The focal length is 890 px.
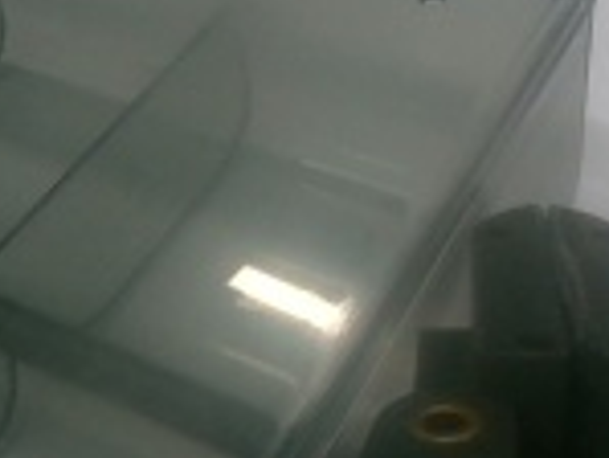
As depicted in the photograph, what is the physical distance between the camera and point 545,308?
0.084 metres

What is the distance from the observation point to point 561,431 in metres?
0.077

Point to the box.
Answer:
[18,177]

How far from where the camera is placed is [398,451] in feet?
0.225

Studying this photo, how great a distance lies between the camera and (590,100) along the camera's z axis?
0.160 m

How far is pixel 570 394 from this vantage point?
7.7cm

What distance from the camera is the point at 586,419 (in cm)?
7.5

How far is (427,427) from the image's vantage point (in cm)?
7.3
